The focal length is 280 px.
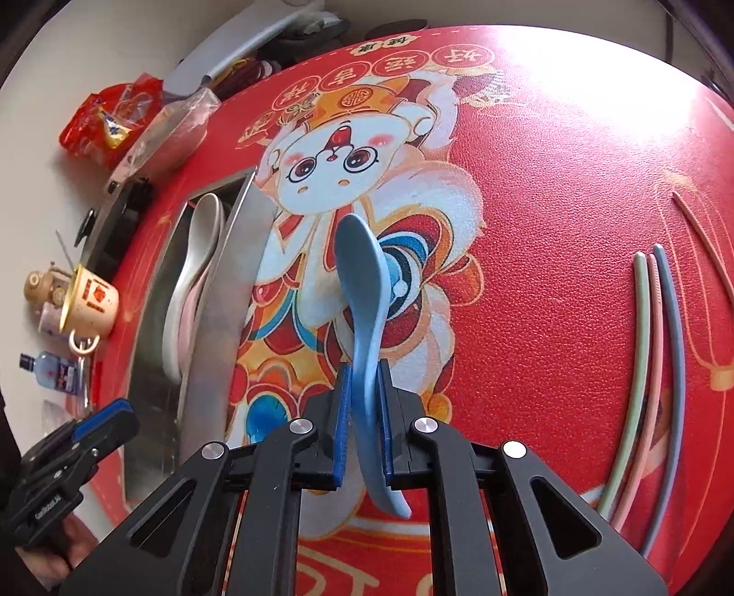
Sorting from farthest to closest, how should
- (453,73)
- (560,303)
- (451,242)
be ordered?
(453,73), (451,242), (560,303)

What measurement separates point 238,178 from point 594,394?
24.8 cm

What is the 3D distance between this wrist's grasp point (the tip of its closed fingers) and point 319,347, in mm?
35

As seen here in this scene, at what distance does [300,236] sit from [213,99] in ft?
1.242

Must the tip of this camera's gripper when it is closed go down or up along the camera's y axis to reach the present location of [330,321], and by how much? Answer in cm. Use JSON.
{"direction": "up", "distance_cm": 2.7}

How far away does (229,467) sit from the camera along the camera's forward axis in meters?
0.063

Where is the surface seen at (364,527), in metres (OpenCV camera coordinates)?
(0.001, 0.111, 0.108)

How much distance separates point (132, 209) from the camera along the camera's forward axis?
1.146ft

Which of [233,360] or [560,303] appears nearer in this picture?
[560,303]

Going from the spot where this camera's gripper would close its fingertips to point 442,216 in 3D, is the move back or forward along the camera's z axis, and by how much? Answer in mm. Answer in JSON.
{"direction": "forward", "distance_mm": 20}

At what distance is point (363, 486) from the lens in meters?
0.117

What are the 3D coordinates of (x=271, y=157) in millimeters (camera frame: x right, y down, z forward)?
(-89, -145, 242)

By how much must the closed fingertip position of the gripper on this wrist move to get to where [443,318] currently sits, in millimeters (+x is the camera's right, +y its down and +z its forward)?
(38, -30, 2)

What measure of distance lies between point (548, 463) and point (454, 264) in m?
0.107

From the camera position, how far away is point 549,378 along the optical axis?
10.2 centimetres

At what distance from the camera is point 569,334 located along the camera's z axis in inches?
4.10

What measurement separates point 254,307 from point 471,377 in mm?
139

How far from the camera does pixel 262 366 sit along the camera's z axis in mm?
162

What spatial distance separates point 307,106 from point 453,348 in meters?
0.298

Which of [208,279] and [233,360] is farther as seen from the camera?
[233,360]

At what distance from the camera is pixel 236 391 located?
0.539 ft

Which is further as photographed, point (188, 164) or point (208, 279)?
point (188, 164)

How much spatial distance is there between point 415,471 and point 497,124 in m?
0.213

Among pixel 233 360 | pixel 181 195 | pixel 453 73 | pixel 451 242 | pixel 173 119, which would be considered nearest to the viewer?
pixel 451 242

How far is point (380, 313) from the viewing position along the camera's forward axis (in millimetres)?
123

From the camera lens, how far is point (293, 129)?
247mm

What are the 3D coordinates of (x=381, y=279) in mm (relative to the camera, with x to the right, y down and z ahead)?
(9, -11, 125)
